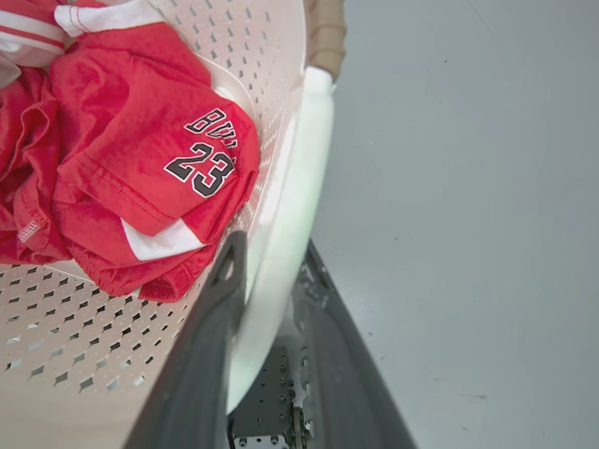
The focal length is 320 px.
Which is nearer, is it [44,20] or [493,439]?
[44,20]

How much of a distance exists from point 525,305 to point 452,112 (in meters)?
0.250

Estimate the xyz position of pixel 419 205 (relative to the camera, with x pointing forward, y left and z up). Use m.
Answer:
(0.391, -0.140, 0.023)

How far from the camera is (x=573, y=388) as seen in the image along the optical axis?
0.430 meters

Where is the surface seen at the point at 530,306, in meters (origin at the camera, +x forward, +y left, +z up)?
(0.412, -0.281, -0.100)

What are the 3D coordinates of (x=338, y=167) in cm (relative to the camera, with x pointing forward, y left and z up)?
(38.2, -4.4, 6.8)

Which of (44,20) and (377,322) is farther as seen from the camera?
(377,322)

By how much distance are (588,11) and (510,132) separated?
164 millimetres

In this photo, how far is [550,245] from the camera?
0.408 m

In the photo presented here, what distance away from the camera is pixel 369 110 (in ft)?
1.243

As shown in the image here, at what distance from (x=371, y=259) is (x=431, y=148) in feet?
0.486

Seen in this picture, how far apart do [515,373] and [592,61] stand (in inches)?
15.28

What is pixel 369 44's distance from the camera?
37.0cm

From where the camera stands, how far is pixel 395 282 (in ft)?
1.304

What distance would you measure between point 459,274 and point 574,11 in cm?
33.2

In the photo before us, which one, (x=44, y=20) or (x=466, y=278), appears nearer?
(x=44, y=20)

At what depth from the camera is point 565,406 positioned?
432mm

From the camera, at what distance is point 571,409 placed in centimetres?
43.4

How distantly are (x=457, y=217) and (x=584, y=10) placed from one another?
0.920ft

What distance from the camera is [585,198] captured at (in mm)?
408

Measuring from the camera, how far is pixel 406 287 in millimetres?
399
